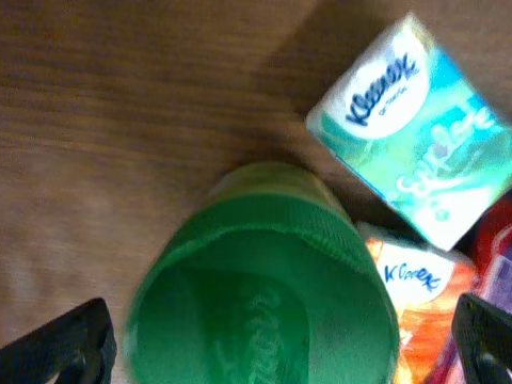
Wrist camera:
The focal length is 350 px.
Moving the green lid over to the mint-green packet requires a horizontal shift in the frame to the right.
Pushing the green lid to the mint-green packet moves it, in depth from the camera, farther
The way the mint-green packet must go, vertically in the frame, to land at the green lid is down.
